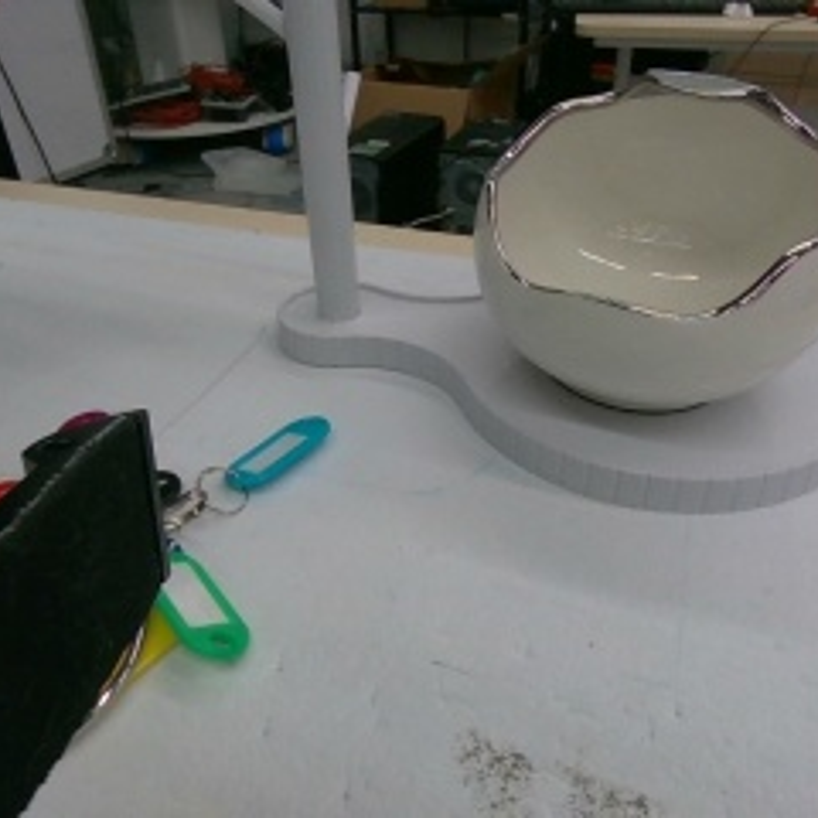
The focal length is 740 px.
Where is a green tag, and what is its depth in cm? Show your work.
Position in the image: (213, 635)
Edges: (173, 626), (220, 591)
Size in the image = √((220 - 173)² + (626 - 591)²) = 59 px
Actual size ≈ 1.7 cm
Distance from the camera = focal length × actual size / size in the image = 740 × 1.7 / 59 = 21.3 cm
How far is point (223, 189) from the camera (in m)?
2.478
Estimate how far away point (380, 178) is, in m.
1.561
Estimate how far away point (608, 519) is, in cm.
25.2
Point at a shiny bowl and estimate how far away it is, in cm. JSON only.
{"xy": [666, 233], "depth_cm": 31.0}
